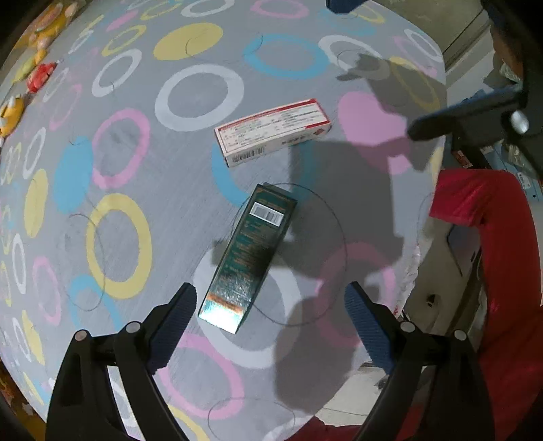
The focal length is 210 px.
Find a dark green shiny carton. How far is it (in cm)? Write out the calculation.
Position in the image: (249, 256)
Edges: (226, 247), (269, 267)
Apparent size = √((269 - 226)² + (267 - 247)²) = 47 px
True size ≈ 3.6 cm
Distance = focal length × true size / apparent size = 210 × 3.6 / 47 = 16.1 cm
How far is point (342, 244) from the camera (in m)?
0.178
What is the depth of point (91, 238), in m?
0.171
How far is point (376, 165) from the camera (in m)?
0.187
